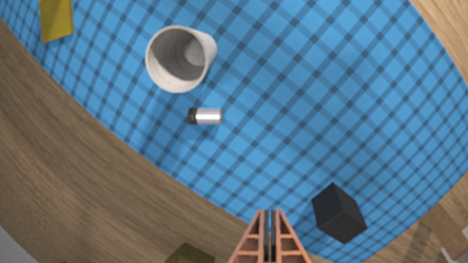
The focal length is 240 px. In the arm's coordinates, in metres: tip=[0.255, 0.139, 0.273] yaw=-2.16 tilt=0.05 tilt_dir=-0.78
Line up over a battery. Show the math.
Battery: pixel (205, 116)
Where the gripper would land: (267, 86)
Gap right in the image ≈ -0.093 m
Gap up in the image ≈ -0.038 m
Image right, in the arm's axes = (cos(yaw), sin(yaw)) = (cos(-2.16), sin(-2.16)) = (-0.556, -0.831)
Image up, in the arm's axes = (-sin(yaw), cos(yaw)) = (0.831, -0.556)
Move = gap right · image right + gap up · image up = -0.093 · (-0.556, -0.831) + (-0.038) · (0.831, -0.556) = (0.020, 0.098) m
Goal = tip + move = (0.255, 0.139) + (0.020, 0.098) = (0.275, 0.237) m
Length of the move = √(0.020² + 0.098²) = 0.100 m
Lined up already (within 0.02 m)? 0.100 ≥ 0.02, so no
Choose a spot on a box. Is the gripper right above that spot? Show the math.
Box: pixel (337, 214)
Where the gripper would land: (267, 86)
Gap right in the image ≈ 0.113 m
Gap up in the image ≈ -0.188 m
Image right, in the arm's axes = (cos(yaw), sin(yaw)) = (cos(-2.16), sin(-2.16)) = (-0.556, -0.831)
Image up, in the arm's axes = (-sin(yaw), cos(yaw)) = (0.831, -0.556)
Move = gap right · image right + gap up · image up = 0.113 · (-0.556, -0.831) + (-0.188) · (0.831, -0.556) = (-0.219, 0.011) m
Goal = tip + move = (0.255, 0.139) + (-0.219, 0.011) = (0.036, 0.150) m
Length of the move = √((-0.219)² + 0.011²) = 0.219 m
Lined up (within 0.02 m)? 0.219 ≥ 0.02, so no
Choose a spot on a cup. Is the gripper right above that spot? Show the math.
Cup: pixel (179, 58)
Where the gripper would land: (267, 86)
Gap right in the image ≈ -0.125 m
Gap up in the image ≈ 0.050 m
Image right, in the arm's axes = (cos(yaw), sin(yaw)) = (cos(-2.16), sin(-2.16)) = (-0.556, -0.831)
Image up, in the arm's axes = (-sin(yaw), cos(yaw)) = (0.831, -0.556)
Move = gap right · image right + gap up · image up = -0.125 · (-0.556, -0.831) + 0.050 · (0.831, -0.556) = (0.111, 0.076) m
Goal = tip + move = (0.255, 0.139) + (0.111, 0.076) = (0.366, 0.215) m
Length of the move = √(0.111² + 0.076²) = 0.135 m
Lined up (within 0.02 m)? 0.135 ≥ 0.02, so no
